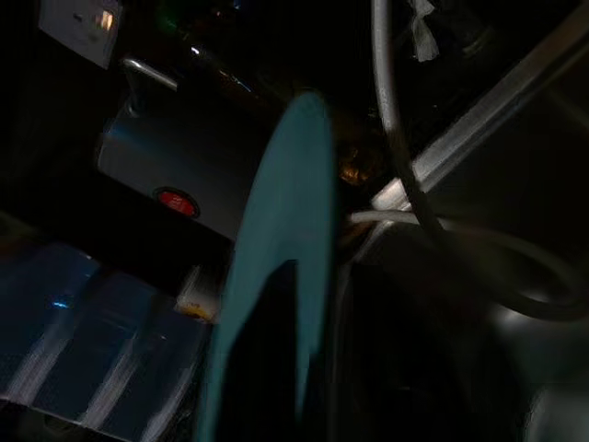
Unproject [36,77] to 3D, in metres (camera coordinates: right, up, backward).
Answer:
(-0.315, 0.168, -0.448)

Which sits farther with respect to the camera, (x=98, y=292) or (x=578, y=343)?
(x=98, y=292)

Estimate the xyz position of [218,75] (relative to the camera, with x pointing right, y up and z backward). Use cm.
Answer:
(-7.1, 13.2, -34.7)

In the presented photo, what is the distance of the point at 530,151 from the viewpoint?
30.5 centimetres

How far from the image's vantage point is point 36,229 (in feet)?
1.87

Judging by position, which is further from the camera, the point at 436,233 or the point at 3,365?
the point at 3,365

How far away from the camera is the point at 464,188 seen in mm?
332

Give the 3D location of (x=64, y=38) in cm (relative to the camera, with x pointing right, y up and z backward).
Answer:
(-25.6, 19.8, -40.9)

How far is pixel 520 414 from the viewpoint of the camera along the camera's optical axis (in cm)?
35.2

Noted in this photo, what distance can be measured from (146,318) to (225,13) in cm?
43.7

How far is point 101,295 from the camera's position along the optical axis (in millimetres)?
548

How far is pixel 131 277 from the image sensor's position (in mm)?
601

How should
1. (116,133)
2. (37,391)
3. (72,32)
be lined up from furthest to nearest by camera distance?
(37,391) > (72,32) > (116,133)

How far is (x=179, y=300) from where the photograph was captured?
0.59 m

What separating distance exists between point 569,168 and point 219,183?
0.988ft

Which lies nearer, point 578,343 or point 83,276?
point 578,343

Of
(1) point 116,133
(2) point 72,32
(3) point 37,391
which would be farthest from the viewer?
(3) point 37,391

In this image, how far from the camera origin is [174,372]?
0.55 meters

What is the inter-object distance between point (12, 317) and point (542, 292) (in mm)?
650

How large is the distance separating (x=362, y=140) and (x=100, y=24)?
12.03 inches

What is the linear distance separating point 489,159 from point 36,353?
58.0 centimetres

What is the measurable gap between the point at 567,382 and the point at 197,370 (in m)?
0.45

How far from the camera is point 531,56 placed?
284 millimetres
